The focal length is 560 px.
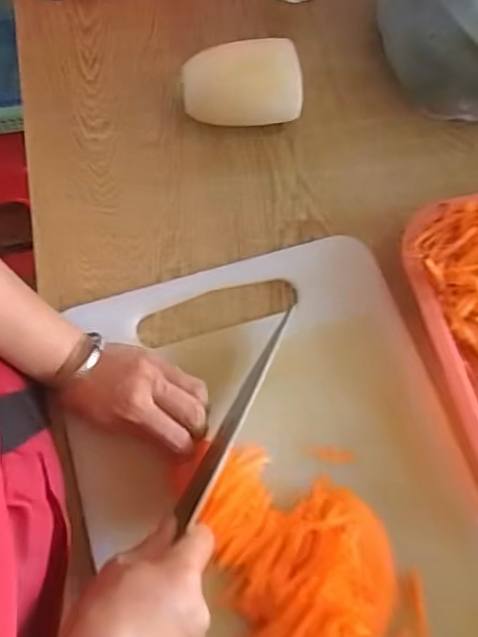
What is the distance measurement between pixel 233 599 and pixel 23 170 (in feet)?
2.232

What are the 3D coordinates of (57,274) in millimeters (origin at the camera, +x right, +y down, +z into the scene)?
(-168, -42, 494)

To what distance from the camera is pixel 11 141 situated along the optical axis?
2.634ft

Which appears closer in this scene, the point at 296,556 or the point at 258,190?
the point at 296,556

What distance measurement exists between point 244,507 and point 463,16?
44.6 cm

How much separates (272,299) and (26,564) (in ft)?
0.937

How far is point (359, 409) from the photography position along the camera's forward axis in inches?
19.86

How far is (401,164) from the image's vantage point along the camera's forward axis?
0.564m

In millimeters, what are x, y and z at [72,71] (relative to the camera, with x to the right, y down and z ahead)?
(-174, -260, 534)

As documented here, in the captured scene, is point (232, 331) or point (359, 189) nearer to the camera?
point (232, 331)

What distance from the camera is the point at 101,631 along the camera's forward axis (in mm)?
326

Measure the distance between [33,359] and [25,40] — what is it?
35.3 cm

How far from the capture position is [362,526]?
471 millimetres

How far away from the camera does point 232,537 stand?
0.458 m

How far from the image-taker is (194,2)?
0.575 m

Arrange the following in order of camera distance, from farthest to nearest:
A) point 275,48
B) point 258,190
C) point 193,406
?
point 258,190 > point 275,48 > point 193,406

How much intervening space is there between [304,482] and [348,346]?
0.114 m

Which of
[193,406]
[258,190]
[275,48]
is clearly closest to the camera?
[193,406]

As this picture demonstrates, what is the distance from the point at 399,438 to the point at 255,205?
0.228 meters

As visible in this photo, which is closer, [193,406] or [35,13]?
[193,406]

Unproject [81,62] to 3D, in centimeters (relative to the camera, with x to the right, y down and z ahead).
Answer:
(-16.6, -27.2, 53.7)

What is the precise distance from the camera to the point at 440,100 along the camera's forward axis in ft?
1.835

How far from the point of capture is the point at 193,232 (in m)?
0.523
